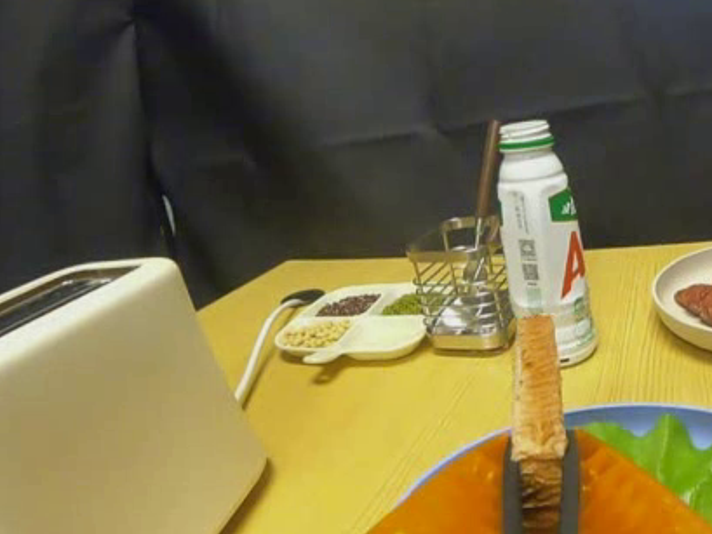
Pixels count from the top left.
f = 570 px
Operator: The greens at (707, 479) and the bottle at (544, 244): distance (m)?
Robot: 0.226 meters
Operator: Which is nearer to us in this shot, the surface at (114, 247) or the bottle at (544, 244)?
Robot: the bottle at (544, 244)
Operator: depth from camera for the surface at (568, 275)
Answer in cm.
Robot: 39.4 centimeters
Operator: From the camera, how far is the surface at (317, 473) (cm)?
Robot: 35.3 centimeters
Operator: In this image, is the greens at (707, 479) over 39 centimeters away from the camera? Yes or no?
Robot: no
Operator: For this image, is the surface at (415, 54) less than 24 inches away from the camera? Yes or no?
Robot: no
